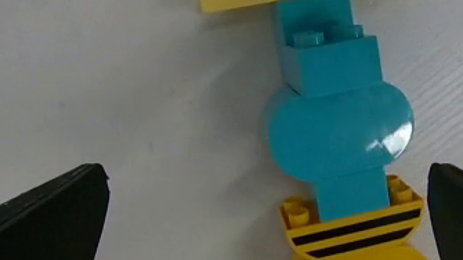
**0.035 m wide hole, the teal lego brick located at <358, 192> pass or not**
yep

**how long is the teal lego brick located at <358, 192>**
0.03 m

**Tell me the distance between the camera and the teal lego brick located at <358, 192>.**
0.23 m

